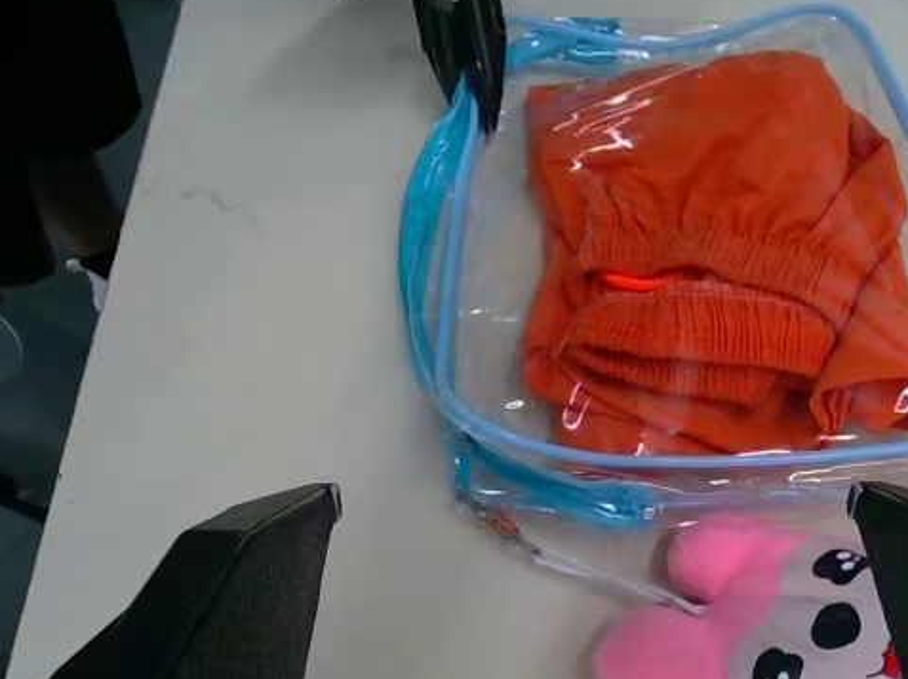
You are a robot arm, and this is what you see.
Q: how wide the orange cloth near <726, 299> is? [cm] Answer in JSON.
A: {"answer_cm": 14.0}
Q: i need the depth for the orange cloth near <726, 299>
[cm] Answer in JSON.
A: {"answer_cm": 25.5}
